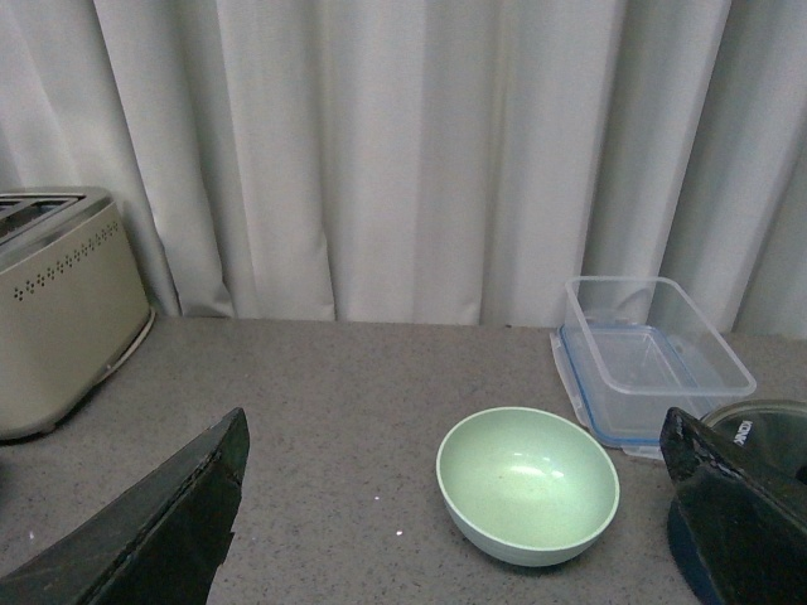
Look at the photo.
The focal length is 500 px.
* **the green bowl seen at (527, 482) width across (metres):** 0.134
